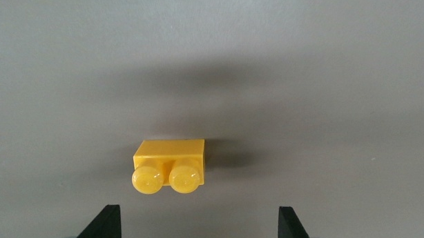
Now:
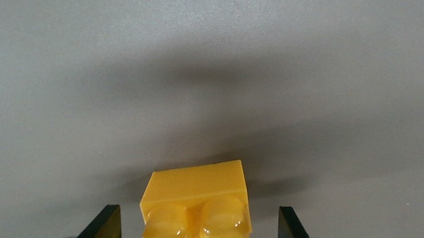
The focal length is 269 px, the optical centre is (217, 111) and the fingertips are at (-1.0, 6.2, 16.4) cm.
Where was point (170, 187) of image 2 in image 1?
[153, 150]
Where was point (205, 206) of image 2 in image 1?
[175, 162]
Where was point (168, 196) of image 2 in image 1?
[151, 154]
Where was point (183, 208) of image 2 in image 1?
[161, 162]
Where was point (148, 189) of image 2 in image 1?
[139, 149]
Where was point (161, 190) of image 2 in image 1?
[147, 150]
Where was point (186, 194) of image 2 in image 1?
[163, 154]
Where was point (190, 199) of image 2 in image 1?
[166, 157]
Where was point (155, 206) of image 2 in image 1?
[142, 159]
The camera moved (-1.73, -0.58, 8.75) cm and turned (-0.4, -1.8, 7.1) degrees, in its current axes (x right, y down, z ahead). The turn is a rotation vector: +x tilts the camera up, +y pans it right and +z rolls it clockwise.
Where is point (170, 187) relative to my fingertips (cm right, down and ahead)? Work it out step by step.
Same point in image 1: (153, 150)
Lens distortion: small
Corrected for the turn = (153, 150) rotated by (0.4, 1.8, -7.1) degrees = (167, 155)
Disparity in y = 155 - 187 = -32 px
Pixels from centre = 155 - 111 = 44 px
Depth = (focal length * move down - pixels from centre * move ahead) / disparity = (269 * (-0.58) - 44 * 8.75) / (-32) = (-156.02 - 385) / (-32) = -541.02 / (-32) = 16.9 cm
Right of the camera = (x - centre x) * depth / focal length = (170 - 217) * 16.9 / 269 = -3.0 cm
Down from the camera = (y - centre y) * depth / focal length = (187 - 111) * 16.9 / 269 = 4.8 cm
From the fingertips = (right, down, depth) - fingertips = (-3.0, 4.8, 16.9) - (-1.0, 6.2, 16.4) = (-2.0, -1.4, 0.5) cm
Is that point where the fingertips would close? maybe
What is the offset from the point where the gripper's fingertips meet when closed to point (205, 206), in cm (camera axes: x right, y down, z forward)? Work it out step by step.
Same point in image 1: (175, 162)
Lens distortion: small
Corrected for the turn = (175, 162) rotated by (0.4, 1.8, -7.1) degrees = (190, 164)
Disparity in y = 164 - 206 = -42 px
Pixels from centre = 164 - 111 = 53 px
Depth = (focal length * move down - pixels from centre * move ahead) / disparity = (269 * (-0.58) - 53 * 8.75) / (-42) = (-156.02 - 463.75) / (-42) = -619.77 / (-42) = 14.8 cm
Right of the camera = (x - centre x) * depth / focal length = (205 - 217) * 14.8 / 269 = -0.7 cm
Down from the camera = (y - centre y) * depth / focal length = (206 - 111) * 14.8 / 269 = 5.2 cm
From the fingertips = (right, down, depth) - fingertips = (-0.7, 5.2, 14.8) - (-1.0, 6.2, 16.4) = (0.3, -1.0, -1.6) cm
Is that point where the fingertips would close? maybe
